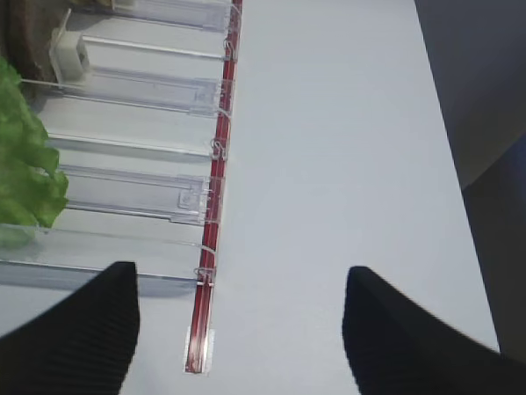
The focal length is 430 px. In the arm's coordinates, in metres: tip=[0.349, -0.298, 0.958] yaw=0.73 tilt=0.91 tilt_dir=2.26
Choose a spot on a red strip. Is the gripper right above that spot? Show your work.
Red strip: at (214, 229)
Where the gripper would land: (229, 375)
Offset right in the picture ≈ -0.013 m
Offset up in the picture ≈ 0.098 m
Picture right, in the arm's axes = (cos(yaw), sin(yaw)) = (cos(0.73), sin(0.73)) = (0.745, 0.667)
Picture up, in the arm's axes = (-sin(yaw), cos(yaw)) = (-0.667, 0.745)
Move = offset right * picture right + offset up * picture up = -0.013 * (0.745, 0.667) + 0.098 * (-0.667, 0.745) = (-0.075, 0.064) m
Target = tip + move = (0.349, -0.298) + (-0.075, 0.064) = (0.274, -0.234) m
Length of the move = sqrt((-0.075)^2 + 0.064^2) = 0.099 m
Lined up (within 0.02 m)? 0.099 >= 0.02, so no
